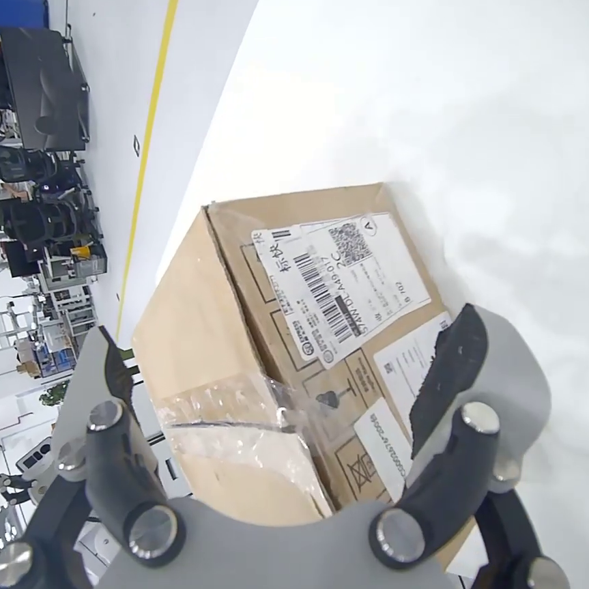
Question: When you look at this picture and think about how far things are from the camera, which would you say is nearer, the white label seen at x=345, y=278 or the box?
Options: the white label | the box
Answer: the box

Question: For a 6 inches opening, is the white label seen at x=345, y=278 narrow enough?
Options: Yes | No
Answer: Yes

